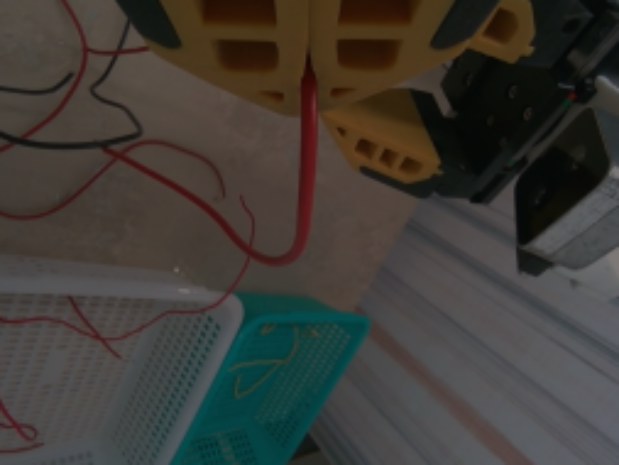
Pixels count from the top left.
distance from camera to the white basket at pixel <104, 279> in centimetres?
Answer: 32.1 cm
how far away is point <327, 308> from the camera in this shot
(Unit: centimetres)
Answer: 60.1 cm
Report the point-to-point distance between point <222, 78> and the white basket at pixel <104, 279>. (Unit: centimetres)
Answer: 29.8 cm
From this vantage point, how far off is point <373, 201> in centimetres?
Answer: 65.6 cm
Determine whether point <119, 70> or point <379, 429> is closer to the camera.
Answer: Point <119, 70>
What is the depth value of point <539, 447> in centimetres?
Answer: 60.5 cm
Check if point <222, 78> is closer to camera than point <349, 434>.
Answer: Yes
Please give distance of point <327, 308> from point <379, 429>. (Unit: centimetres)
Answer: 35.2 cm
